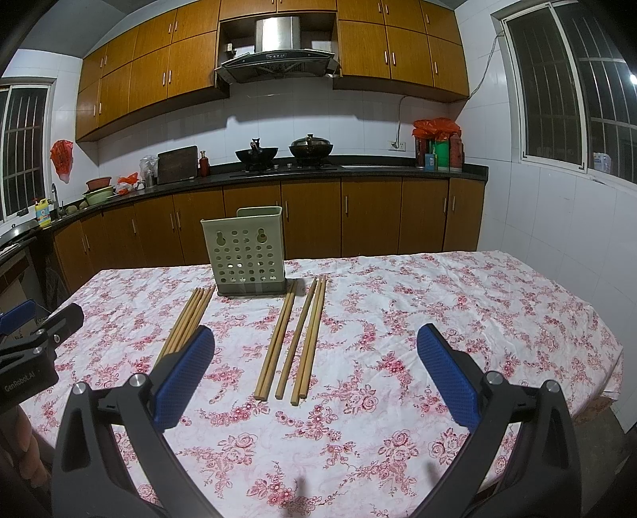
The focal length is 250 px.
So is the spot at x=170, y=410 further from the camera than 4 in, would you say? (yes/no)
no

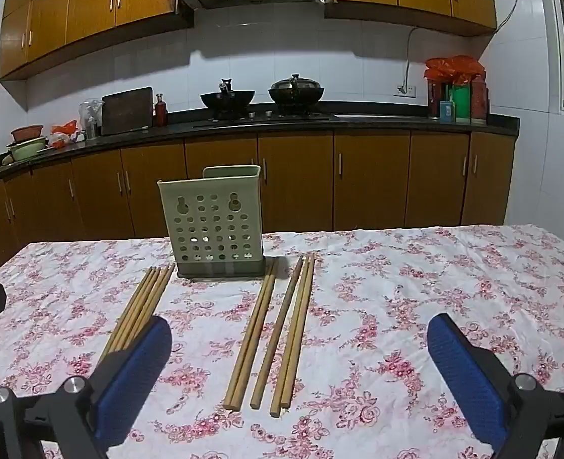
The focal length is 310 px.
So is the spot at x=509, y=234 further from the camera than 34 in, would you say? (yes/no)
no

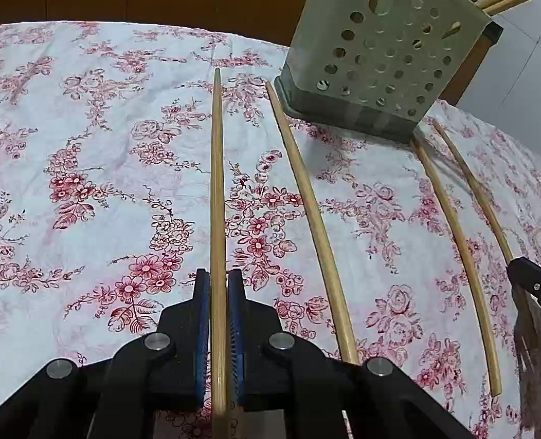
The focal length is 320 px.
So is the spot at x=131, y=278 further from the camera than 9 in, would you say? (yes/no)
no

